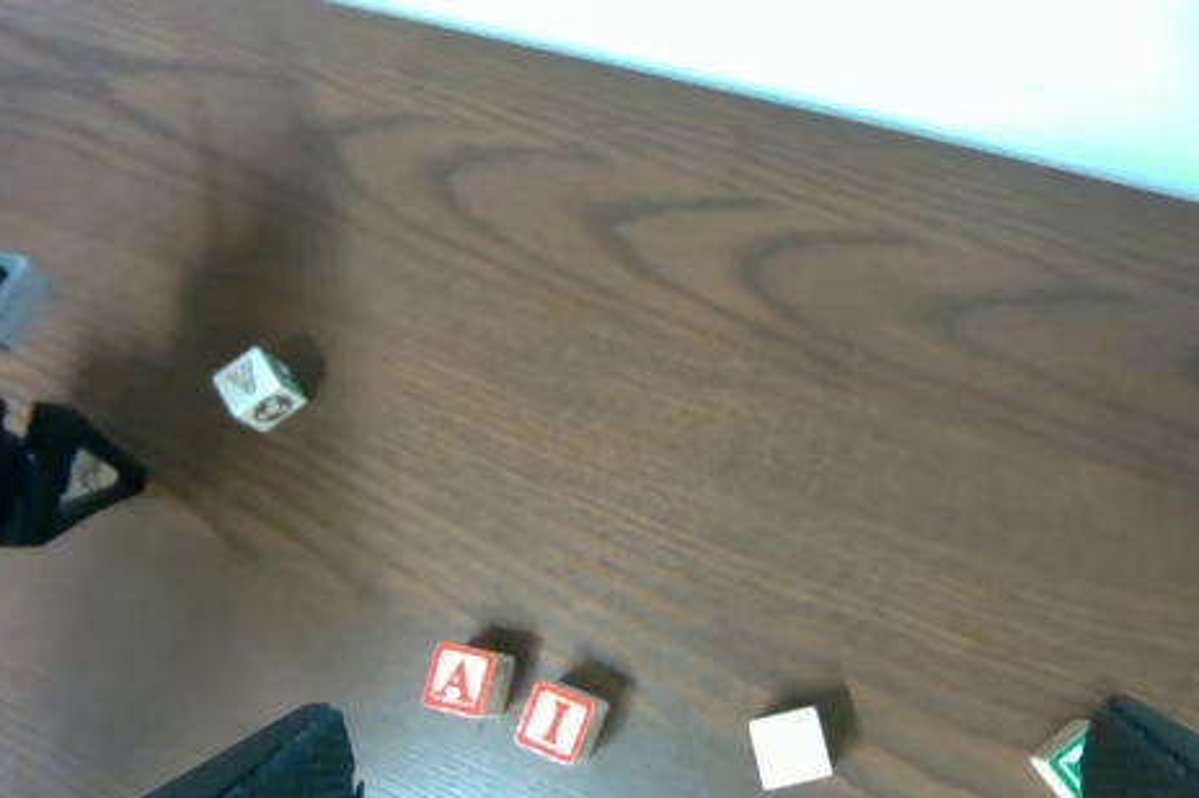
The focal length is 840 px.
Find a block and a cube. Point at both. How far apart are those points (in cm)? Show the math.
Block: pixel (792, 745), depth ≈ 36.9 cm
Cube: pixel (562, 721), depth ≈ 38.4 cm
Gap across the image ≈ 10.4 cm
Depth gap = 38.4 - 36.9 = 1.5 cm
Total distance = sqrt(gap across the image^2 + depth gap^2) = sqrt(10.4^2 + 1.5^2) = 10.5 cm
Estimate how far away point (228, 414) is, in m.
0.483
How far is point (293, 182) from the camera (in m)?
0.524
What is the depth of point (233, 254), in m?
0.514
